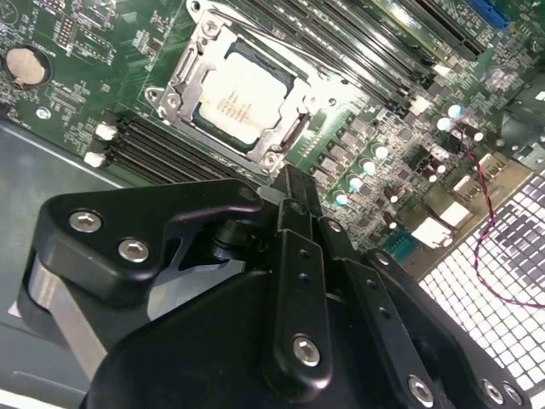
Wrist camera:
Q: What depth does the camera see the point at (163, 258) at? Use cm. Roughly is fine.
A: The point at (163, 258) sits about 7 centimetres away.
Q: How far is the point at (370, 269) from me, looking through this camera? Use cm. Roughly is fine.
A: I'd say 10 centimetres.
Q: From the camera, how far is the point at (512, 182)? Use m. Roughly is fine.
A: 0.21 metres, roughly.
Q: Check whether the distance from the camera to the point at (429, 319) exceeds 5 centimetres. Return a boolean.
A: true
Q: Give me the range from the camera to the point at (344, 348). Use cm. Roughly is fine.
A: 8 centimetres, roughly.
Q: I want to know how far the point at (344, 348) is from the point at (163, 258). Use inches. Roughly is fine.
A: It's about 2 inches.
